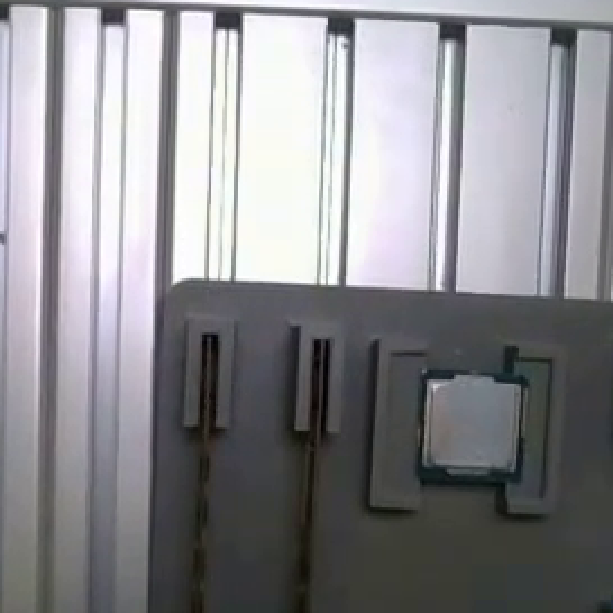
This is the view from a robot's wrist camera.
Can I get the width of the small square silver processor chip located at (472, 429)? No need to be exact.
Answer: 3 cm
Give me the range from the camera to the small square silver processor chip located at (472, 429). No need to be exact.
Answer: 30 cm
